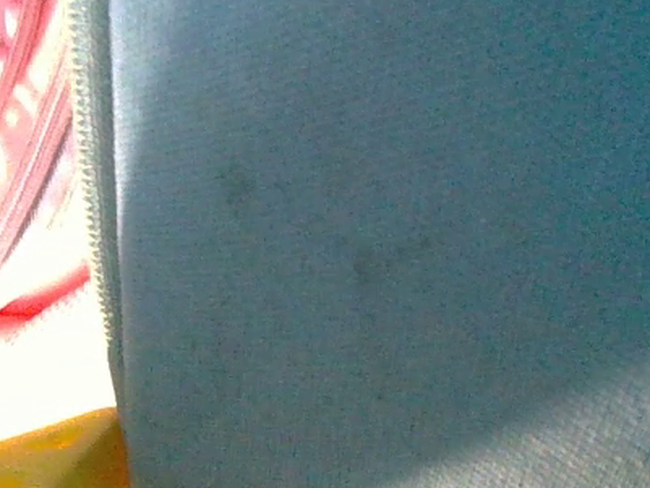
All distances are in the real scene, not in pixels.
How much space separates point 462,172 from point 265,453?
0.041m

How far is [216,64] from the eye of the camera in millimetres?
64

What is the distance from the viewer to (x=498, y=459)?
0.222 feet

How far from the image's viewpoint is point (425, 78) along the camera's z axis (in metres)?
0.059

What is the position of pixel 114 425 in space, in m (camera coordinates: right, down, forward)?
(-0.028, 0.024, 0.087)

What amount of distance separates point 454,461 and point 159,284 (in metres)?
0.038

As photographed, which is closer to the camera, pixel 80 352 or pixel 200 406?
pixel 200 406

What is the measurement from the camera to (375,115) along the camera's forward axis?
0.202 ft

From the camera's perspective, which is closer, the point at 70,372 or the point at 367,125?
the point at 367,125

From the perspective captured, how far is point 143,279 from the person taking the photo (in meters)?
0.075

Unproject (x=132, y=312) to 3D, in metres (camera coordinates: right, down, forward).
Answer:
(-0.022, 0.008, 0.077)

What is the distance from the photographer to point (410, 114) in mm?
61

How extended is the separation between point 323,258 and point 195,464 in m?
0.033

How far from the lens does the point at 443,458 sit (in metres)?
0.070

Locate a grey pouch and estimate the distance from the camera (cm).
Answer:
[467,167], 6.0 cm

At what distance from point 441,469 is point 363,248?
0.086 feet

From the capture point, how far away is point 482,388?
6.6 centimetres
